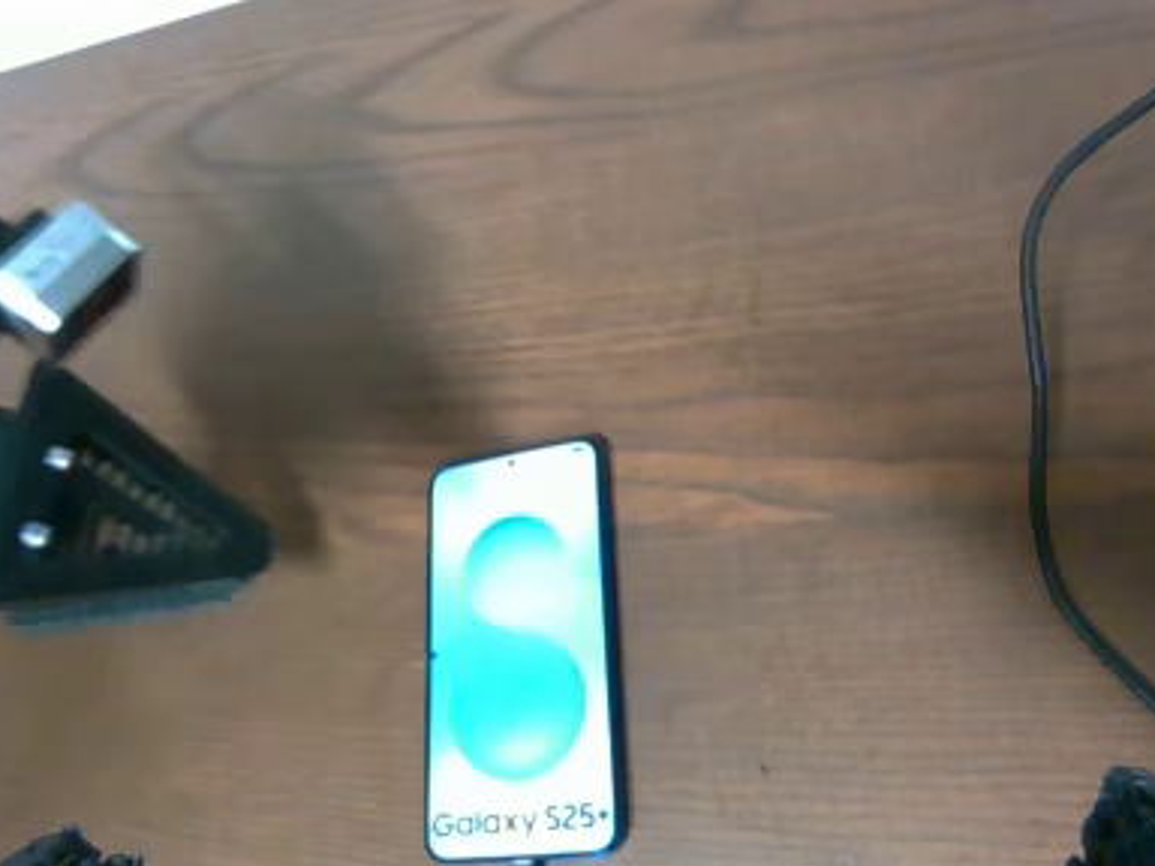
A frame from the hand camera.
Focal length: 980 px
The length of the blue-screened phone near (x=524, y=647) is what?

Looks like 15.5cm.

